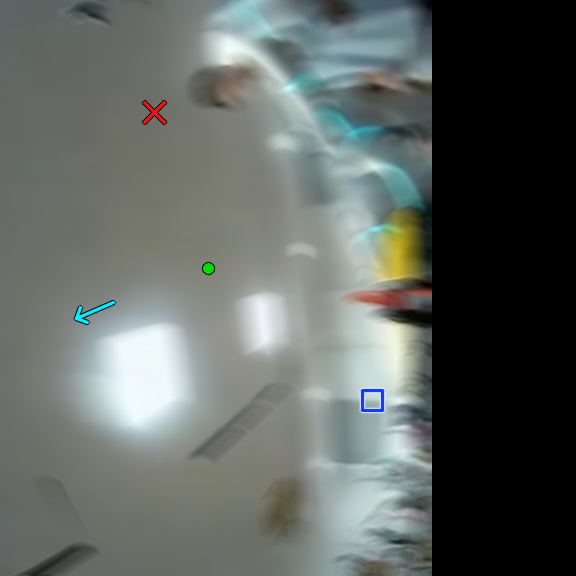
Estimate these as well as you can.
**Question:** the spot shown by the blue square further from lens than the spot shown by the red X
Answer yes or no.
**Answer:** Yes

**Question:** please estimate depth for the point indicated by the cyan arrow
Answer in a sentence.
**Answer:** The range from the camera to the point indicated by the cyan arrow is 161 cm.

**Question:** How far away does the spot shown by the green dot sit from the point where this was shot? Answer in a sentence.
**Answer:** Looking through the camera, the spot shown by the green dot is about 274 cm away.

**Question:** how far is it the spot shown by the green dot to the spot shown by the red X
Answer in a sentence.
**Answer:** The distance separating the spot shown by the green dot and the spot shown by the red X is roughly 148 cm.

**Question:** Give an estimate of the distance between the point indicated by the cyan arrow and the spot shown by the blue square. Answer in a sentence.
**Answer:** The estimated distance from the spot shown by the blue square to the point indicated by the cyan arrow is 517 cm.

